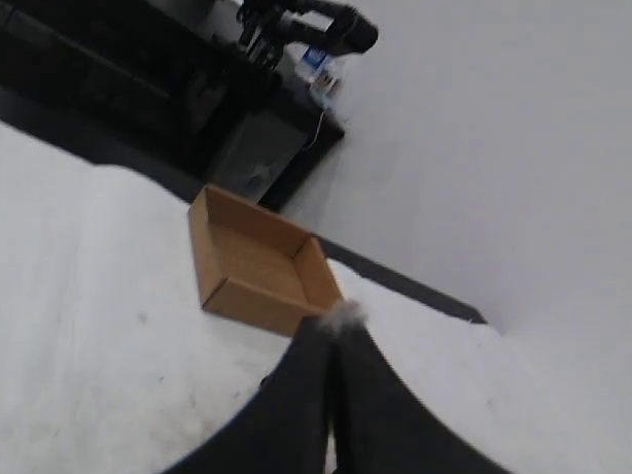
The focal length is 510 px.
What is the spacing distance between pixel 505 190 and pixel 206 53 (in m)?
0.761

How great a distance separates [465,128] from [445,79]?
0.556ft

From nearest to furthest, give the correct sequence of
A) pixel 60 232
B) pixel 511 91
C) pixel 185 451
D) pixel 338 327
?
pixel 338 327
pixel 185 451
pixel 60 232
pixel 511 91

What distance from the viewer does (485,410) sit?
661 mm

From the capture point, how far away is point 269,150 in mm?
1736

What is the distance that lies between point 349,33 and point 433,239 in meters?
0.490

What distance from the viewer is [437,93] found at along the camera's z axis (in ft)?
4.074

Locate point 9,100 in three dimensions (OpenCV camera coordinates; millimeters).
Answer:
(-304, -136, 508)

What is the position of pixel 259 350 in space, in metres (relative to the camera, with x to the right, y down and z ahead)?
(-0.050, 0.101, 0.459)

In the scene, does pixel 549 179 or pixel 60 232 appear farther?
pixel 549 179

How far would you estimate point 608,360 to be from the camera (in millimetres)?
779

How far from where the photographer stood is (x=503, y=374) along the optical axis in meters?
0.806

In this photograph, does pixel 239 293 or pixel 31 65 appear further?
pixel 31 65

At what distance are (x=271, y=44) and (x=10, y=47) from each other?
0.780m

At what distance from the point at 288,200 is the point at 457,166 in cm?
66.0

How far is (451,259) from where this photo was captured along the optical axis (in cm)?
107.4

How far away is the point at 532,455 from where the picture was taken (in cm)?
64.6

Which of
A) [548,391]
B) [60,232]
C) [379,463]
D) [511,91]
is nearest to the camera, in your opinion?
[379,463]

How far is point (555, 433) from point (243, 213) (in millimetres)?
552

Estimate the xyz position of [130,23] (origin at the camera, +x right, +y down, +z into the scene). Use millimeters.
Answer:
(-410, -472, 1117)

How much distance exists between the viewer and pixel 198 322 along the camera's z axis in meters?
0.434

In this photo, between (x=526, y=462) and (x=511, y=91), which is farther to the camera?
(x=511, y=91)

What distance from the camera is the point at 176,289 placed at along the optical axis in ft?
1.472
